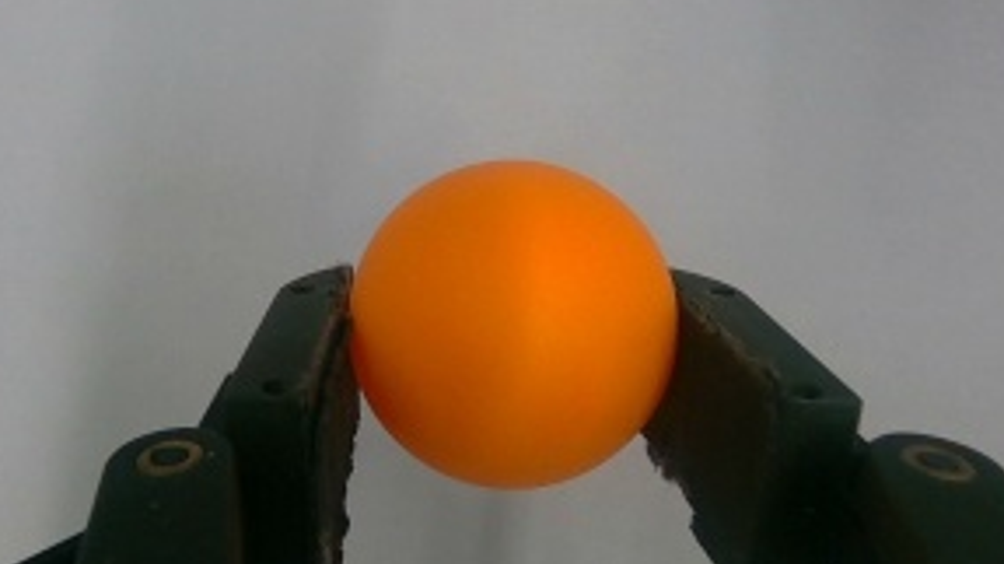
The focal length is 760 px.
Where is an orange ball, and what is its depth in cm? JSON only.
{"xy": [512, 296], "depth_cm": 7.2}
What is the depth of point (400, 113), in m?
0.18
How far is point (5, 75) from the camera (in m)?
0.19
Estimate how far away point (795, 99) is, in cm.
16.5
